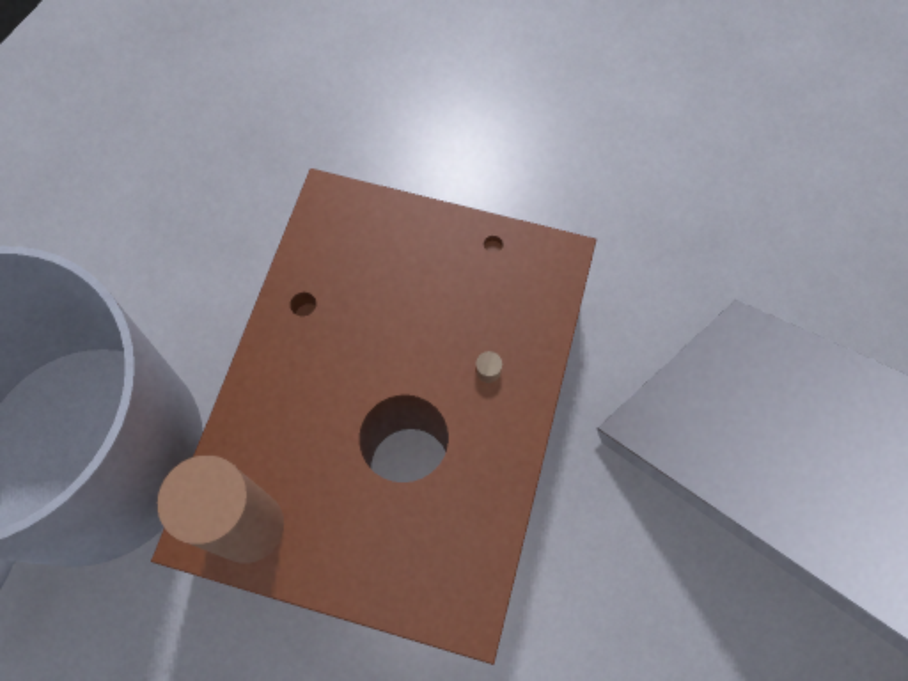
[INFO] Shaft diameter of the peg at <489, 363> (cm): 0.8 cm
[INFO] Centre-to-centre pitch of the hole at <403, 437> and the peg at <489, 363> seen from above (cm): 3.5 cm
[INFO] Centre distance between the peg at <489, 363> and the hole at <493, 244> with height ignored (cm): 4.6 cm
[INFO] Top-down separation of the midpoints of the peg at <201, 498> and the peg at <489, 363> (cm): 8.8 cm
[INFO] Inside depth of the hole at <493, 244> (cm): 0.4 cm
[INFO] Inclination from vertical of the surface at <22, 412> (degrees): 90 deg
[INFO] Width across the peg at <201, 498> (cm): 2.1 cm
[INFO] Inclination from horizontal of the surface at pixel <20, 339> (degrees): 88 deg
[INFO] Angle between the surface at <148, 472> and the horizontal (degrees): 88 deg
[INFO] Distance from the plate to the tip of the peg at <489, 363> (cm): 0.7 cm
